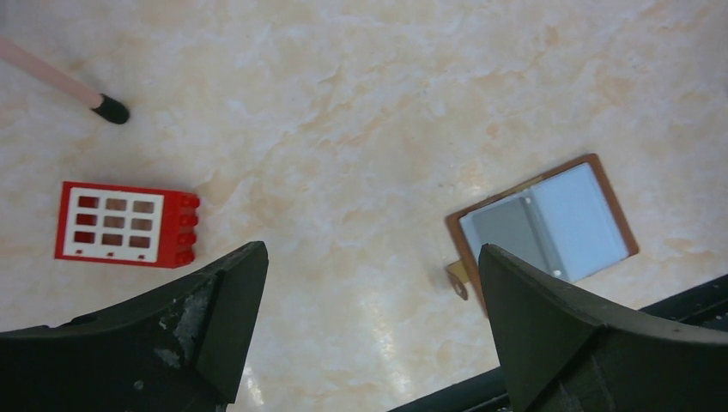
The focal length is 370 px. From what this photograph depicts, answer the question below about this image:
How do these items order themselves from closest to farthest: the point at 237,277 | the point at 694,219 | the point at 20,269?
the point at 237,277, the point at 20,269, the point at 694,219

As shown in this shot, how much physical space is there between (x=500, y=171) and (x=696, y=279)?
0.220 metres

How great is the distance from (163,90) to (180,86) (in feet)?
0.052

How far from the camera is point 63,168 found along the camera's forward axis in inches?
12.96

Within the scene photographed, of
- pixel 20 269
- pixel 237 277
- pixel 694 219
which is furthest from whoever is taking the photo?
pixel 694 219

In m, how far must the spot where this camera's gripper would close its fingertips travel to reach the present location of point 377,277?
0.196

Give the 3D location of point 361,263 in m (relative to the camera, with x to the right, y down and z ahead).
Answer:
(-0.008, 0.053, 0.339)

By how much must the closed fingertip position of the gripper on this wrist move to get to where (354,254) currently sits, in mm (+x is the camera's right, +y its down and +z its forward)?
(-14, 25, 190)

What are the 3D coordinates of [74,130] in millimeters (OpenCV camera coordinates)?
(-267, -68, 331)

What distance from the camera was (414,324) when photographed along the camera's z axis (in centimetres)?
34.0

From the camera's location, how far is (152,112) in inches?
13.21

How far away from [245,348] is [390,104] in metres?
0.270

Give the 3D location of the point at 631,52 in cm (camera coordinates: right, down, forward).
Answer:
(25.8, -15.2, 36.2)

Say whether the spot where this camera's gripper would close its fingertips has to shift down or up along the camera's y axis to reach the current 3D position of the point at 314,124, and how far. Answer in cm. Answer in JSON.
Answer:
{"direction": "up", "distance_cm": 9.5}

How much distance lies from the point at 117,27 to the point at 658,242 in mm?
551

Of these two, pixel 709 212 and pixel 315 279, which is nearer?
pixel 315 279

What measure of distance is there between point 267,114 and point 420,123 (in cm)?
14.2

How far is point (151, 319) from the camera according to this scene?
0.075 meters

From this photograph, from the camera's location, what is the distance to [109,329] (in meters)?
0.065

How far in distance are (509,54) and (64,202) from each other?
412 millimetres

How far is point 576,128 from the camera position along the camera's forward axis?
356mm

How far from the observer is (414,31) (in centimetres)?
35.2

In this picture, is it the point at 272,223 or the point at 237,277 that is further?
the point at 272,223

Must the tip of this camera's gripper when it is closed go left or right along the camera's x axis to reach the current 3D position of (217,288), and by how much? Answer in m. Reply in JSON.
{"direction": "left", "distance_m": 0.043}

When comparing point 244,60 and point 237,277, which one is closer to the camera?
point 237,277

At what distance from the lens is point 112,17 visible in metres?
0.338

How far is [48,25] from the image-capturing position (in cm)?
33.5
